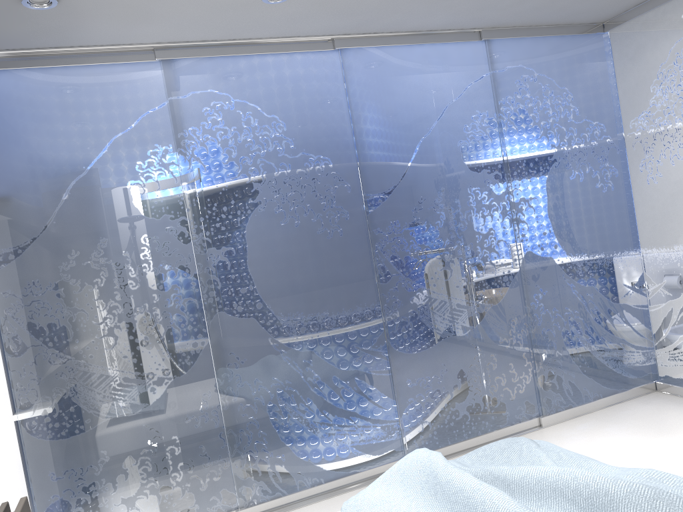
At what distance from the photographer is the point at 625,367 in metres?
4.33

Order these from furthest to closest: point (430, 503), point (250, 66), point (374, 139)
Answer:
point (374, 139) > point (250, 66) > point (430, 503)

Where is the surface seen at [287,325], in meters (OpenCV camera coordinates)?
(-0.32, 0.42, 3.53)

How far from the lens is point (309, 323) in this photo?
3.57 m

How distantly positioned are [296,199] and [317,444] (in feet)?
4.88

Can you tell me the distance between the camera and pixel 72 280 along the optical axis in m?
3.16

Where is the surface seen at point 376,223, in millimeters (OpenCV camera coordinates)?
(219, -203, 3707)

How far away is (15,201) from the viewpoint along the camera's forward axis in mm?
3072

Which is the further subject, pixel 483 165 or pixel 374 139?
pixel 483 165

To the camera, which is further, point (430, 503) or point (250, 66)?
point (250, 66)

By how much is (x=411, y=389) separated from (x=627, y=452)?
1311 millimetres

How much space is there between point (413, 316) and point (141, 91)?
2101mm

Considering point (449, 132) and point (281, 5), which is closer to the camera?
point (281, 5)

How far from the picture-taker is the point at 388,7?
3.28 m

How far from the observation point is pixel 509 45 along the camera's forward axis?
4.04 metres

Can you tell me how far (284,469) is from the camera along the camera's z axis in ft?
11.5

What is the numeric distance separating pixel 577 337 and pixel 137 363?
2944 millimetres

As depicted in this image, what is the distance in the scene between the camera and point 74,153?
3.17 m

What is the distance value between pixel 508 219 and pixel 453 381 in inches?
45.5

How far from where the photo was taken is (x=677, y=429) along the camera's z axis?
3.70 metres

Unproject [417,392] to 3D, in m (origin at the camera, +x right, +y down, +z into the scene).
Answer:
(0.49, 0.87, 3.78)

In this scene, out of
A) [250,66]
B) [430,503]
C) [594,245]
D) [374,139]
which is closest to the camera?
[430,503]

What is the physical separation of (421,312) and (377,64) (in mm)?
1599
